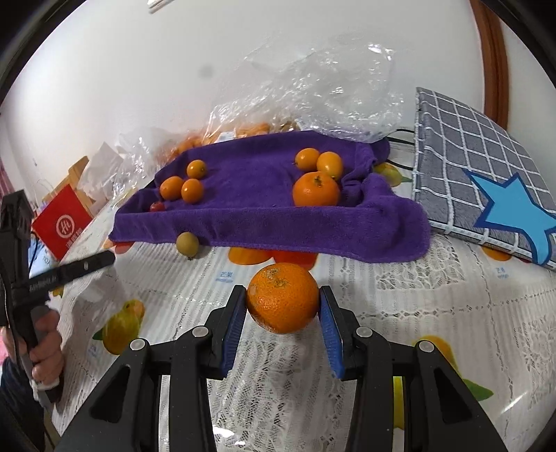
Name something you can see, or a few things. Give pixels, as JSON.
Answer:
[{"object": "plain white wall", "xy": [146, 70]}]

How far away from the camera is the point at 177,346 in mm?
66

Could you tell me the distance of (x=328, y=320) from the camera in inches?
3.65

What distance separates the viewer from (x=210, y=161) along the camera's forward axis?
0.360 metres

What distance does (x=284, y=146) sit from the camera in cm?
32.0

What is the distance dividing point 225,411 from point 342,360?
8.7 centimetres

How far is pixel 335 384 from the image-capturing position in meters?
0.100

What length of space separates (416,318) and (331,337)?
7.6 cm

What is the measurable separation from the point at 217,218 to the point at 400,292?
16.1cm

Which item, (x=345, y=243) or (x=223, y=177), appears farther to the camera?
(x=223, y=177)

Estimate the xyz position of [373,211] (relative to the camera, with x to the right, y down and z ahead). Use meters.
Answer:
(0.066, -0.018, 0.144)

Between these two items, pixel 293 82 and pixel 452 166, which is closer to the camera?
pixel 452 166

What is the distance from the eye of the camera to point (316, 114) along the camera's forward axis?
30.5cm

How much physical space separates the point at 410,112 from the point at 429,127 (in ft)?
0.779

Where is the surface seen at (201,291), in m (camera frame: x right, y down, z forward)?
(-0.069, 0.046, 0.171)

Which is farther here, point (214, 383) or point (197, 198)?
point (197, 198)

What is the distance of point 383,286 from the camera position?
14.0 cm

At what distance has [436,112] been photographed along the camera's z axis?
22.9cm
